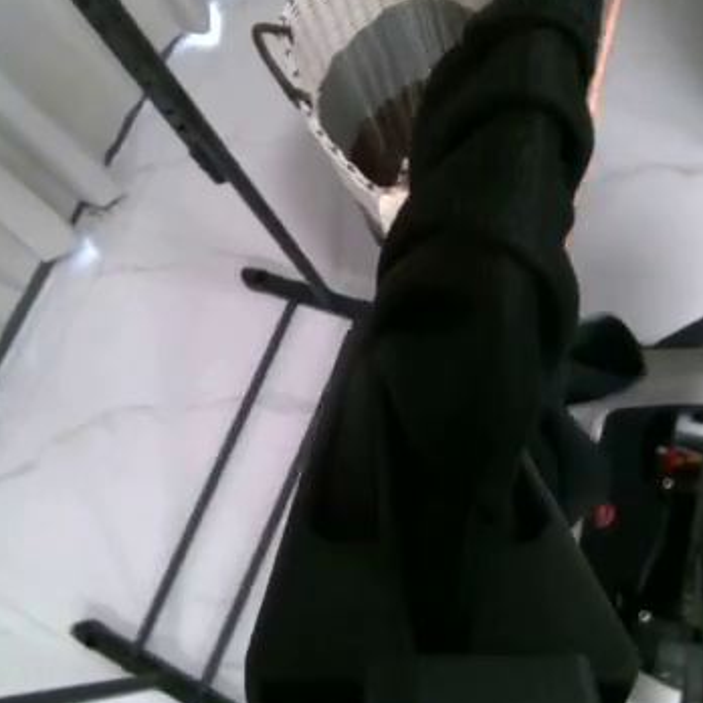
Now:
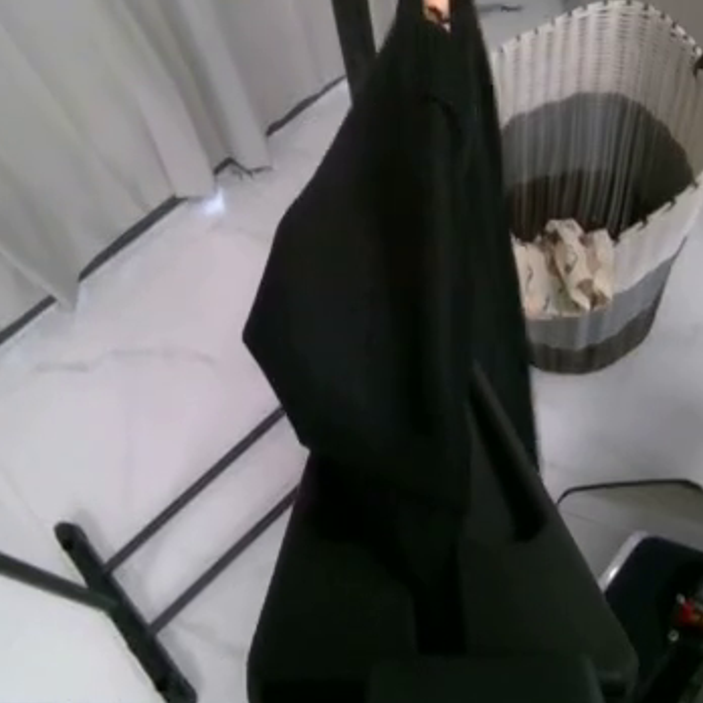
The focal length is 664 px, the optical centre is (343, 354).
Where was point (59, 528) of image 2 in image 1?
[75, 630]
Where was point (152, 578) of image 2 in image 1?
[184, 636]
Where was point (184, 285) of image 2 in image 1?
[92, 346]
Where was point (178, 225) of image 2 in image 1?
[61, 288]
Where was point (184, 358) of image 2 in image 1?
[123, 416]
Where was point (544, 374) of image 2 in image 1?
hidden
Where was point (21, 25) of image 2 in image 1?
out of view
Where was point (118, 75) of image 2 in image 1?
out of view
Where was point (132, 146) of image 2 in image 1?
out of view
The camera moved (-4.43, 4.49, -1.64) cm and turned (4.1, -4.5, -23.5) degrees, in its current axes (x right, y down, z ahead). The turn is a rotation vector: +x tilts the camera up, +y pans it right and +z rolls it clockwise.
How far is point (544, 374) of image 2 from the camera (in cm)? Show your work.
Same point in image 1: hidden, so can't triangulate
Estimated depth ≈ 119.0 cm
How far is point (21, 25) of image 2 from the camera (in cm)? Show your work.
Same point in image 1: out of view, so can't triangulate
Estimated depth ≈ 118.3 cm
